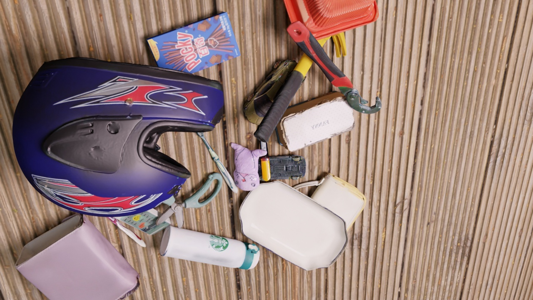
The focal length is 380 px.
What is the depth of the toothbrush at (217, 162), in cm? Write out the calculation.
Opposite edges: (200, 132), (236, 193)
Actual span across the line of sight ≈ 15.3 cm
Span in the image = √((236 − 200)² + (193 − 132)²) = 71 px
Distance from the camera = focal length × actual span ÷ span in the image = 380 × 15.3 ÷ 71 = 81.9 cm
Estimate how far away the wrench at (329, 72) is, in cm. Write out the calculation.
Opposite edges: (287, 27), (375, 112)
Actual span across the line of sight ≈ 24.1 cm
Span in the image = √((375 − 287)² + (112 − 27)²) = 122 px
Distance from the camera = focal length × actual span ÷ span in the image = 380 × 24.1 ÷ 122 = 75.1 cm
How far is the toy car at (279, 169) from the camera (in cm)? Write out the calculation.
Opposite edges: (258, 168), (305, 167)
Actual span across the line of sight ≈ 10.7 cm
Span in the image = √((305 − 258)² + (168 − 167)²) = 47 px
Distance from the camera = focal length × actual span ÷ span in the image = 380 × 10.7 ÷ 47 = 86.5 cm
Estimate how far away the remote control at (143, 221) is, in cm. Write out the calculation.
Opposite edges: (115, 217), (170, 224)
Actual span across the line of sight ≈ 11.3 cm
Span in the image = √((170 − 115)² + (224 − 217)²) = 55 px
Distance from the camera = focal length × actual span ÷ span in the image = 380 × 11.3 ÷ 55 = 78.1 cm
